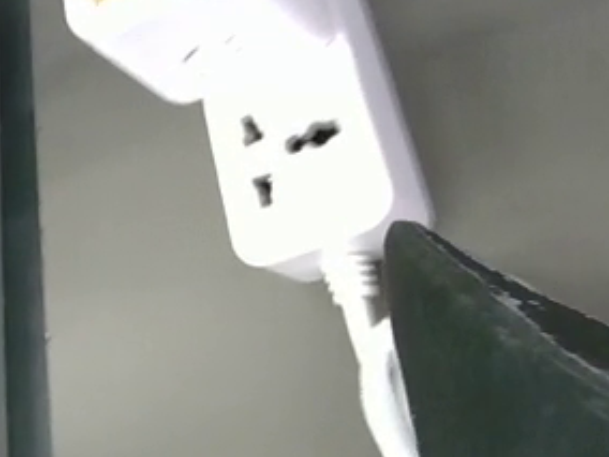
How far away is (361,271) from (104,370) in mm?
111

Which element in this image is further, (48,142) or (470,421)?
(48,142)

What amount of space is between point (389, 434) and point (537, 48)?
115 millimetres

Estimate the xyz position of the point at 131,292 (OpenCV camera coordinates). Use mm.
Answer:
(-61, 23, 294)

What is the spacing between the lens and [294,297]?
0.266 m

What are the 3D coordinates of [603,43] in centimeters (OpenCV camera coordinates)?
(8.1, -5.1, 24.0)

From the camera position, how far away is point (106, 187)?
12.09 inches

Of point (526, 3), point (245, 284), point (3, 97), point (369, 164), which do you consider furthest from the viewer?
point (3, 97)

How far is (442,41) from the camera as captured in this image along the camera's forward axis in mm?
260

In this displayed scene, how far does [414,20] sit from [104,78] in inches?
4.88

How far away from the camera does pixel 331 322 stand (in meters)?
0.260

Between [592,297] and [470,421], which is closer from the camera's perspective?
[470,421]

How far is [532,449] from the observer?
0.100m

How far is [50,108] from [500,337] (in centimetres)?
26.1

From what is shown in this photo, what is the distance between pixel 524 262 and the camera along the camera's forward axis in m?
0.239

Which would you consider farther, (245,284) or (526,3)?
(245,284)

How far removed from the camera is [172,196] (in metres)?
0.294

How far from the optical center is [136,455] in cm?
28.2

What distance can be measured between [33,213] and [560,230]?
0.674 feet

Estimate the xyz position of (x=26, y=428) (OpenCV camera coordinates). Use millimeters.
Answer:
(-105, 76, 316)

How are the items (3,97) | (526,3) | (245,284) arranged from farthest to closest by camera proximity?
1. (3,97)
2. (245,284)
3. (526,3)

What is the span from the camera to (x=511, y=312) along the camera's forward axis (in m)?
0.109

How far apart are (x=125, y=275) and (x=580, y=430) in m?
0.226
